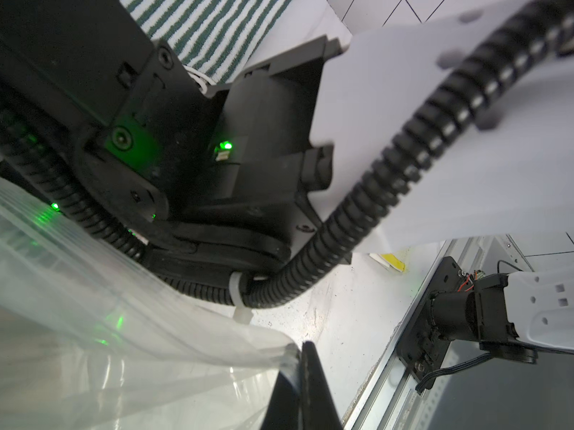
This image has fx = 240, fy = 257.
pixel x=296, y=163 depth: 72 millimetres.
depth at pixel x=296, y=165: 72 millimetres.
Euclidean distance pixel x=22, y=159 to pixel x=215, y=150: 56 millimetres.
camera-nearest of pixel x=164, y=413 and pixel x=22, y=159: Pixel x=22, y=159.
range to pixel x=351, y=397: 292 millimetres.
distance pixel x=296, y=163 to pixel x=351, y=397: 321 millimetres.
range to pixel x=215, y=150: 97 millimetres.
